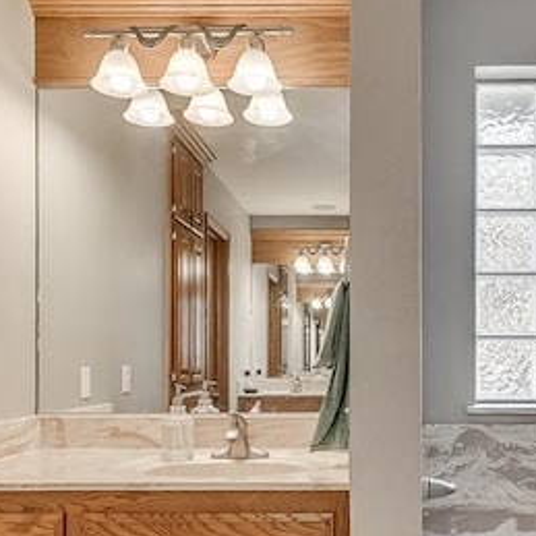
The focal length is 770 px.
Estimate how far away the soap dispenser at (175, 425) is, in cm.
224.6
